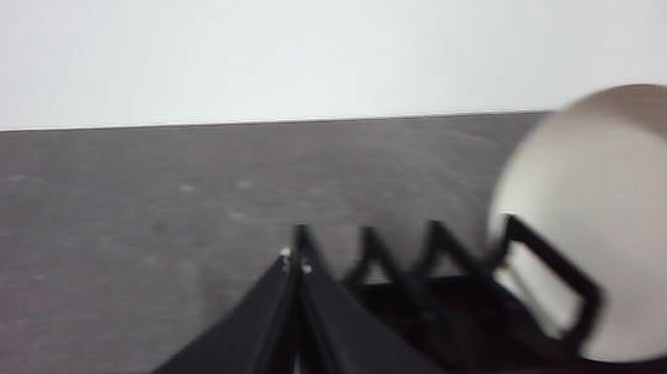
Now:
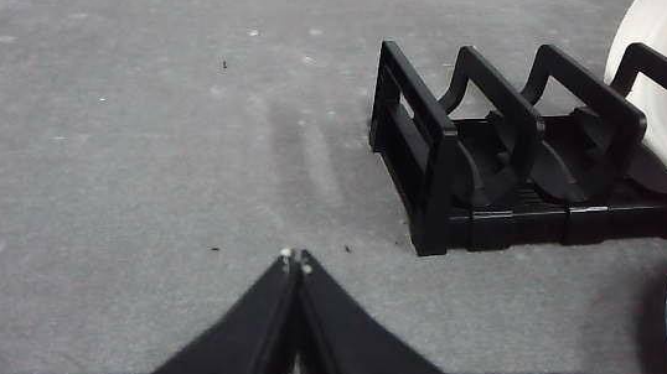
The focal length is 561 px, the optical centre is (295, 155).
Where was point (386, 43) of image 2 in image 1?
[300, 226]
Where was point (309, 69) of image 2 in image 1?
[237, 228]
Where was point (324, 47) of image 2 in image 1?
[251, 201]
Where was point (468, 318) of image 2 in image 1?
out of view
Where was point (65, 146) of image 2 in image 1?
[3, 336]
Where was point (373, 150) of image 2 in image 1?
hidden
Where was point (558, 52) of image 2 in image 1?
[443, 228]
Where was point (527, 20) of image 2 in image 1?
[431, 161]
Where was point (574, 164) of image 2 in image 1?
[466, 326]
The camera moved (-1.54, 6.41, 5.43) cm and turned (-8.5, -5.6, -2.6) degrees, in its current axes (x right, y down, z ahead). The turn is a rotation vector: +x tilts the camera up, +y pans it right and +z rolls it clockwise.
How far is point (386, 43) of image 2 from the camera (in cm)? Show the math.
In image 1: (300, 226)
Lens distortion: small
Corrected for the turn = (300, 226) rotated by (8.5, 5.6, 2.6) degrees = (354, 144)
Parallax in y = 144 − 43 = 101 px
Pixels from centre = 144 − 155 = -11 px
Depth = (focal length × move down − pixels from centre × move ahead) ÷ parallax = (561 × 6.41 − (-11) × 5.43) ÷ 101 = (3596.01 − (-59.73)) ÷ 101 = 3655.74 ÷ 101 = 36.2 cm
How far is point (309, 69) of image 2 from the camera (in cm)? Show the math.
In image 1: (237, 228)
Lens distortion: small
Corrected for the turn = (237, 228) rotated by (8.5, 5.6, 2.6) degrees = (291, 143)
Parallax in y = 143 − 69 = 74 px
Pixels from centre = 143 − 155 = -12 px
Depth = (focal length × move down − pixels from centre × move ahead) ÷ parallax = (561 × 6.41 − (-12) × 5.43) ÷ 74 = (3596.01 − (-65.16)) ÷ 74 = 3661.17 ÷ 74 = 49.5 cm
